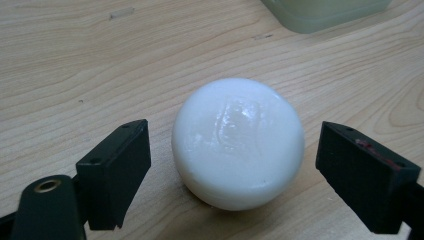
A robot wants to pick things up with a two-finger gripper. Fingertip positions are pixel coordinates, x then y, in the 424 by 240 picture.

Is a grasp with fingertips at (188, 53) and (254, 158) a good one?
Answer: No

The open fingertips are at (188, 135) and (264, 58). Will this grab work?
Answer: No

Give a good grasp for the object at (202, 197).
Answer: [[164, 125], [306, 181]]

